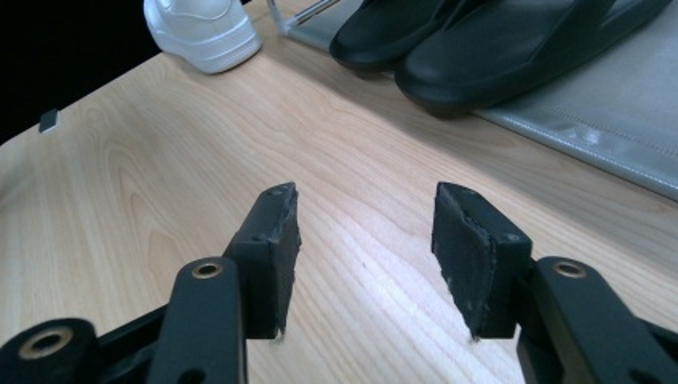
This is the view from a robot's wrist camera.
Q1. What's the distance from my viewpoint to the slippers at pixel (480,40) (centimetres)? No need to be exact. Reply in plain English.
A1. The scene depth at the slippers at pixel (480,40) is 25 centimeters.

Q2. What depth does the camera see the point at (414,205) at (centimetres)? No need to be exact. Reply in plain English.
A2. The point at (414,205) lies at roughly 22 centimeters from the camera.

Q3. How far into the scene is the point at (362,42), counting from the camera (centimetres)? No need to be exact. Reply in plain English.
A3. The distance between the lens and the point at (362,42) is 29 centimeters.

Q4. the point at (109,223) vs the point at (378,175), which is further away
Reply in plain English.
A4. Measured from the camera, the farther of the point at (109,223) and the point at (378,175) is the point at (109,223).

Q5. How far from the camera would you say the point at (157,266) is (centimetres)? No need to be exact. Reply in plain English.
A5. The scene depth at the point at (157,266) is 24 centimeters.

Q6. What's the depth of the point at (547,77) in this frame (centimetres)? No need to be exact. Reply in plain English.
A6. Measured from the camera, the point at (547,77) is 23 centimeters away.

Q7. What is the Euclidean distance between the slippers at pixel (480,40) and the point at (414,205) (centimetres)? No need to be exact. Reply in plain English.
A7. From the slippers at pixel (480,40) to the point at (414,205) it is 13 centimeters.

